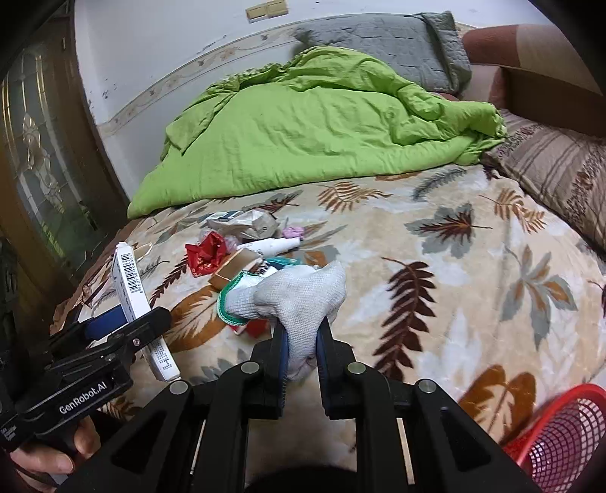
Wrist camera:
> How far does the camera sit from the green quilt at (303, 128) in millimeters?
581 mm
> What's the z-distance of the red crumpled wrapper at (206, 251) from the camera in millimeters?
364 mm
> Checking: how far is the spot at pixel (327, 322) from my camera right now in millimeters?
112 mm
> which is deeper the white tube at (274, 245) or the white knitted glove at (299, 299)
the white tube
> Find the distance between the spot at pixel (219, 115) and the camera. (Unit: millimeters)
620 mm
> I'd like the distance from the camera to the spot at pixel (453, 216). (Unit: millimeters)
326 mm
